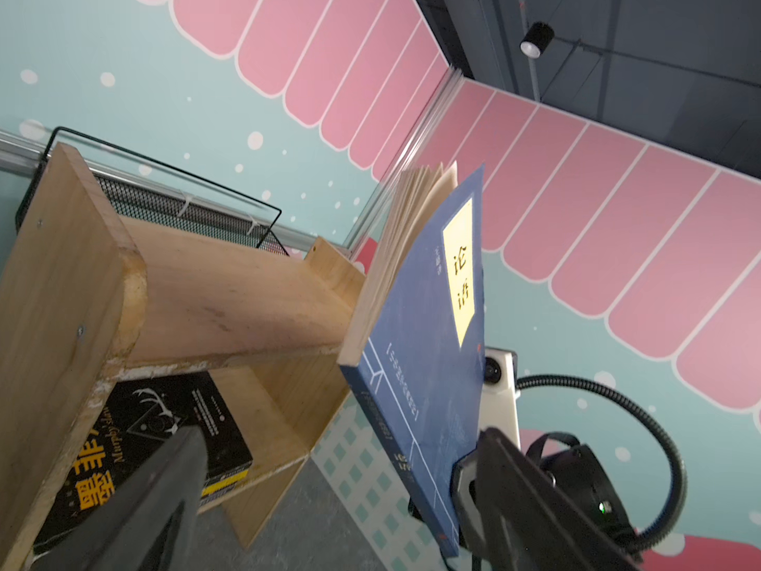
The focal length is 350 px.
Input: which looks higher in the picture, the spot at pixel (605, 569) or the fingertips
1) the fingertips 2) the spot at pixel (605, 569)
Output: 1
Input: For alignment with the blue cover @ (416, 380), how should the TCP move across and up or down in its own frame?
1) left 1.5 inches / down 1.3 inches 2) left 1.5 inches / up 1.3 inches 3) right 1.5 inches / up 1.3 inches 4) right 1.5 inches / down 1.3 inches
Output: 4
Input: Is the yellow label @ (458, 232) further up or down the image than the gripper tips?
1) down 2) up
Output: 2
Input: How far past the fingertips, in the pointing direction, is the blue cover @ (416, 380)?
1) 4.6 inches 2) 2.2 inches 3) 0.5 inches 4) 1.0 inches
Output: 2
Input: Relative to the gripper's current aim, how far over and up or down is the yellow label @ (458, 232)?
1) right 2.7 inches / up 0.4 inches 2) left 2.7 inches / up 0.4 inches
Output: 1
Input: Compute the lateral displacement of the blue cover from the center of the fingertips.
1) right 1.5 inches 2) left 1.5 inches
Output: 1
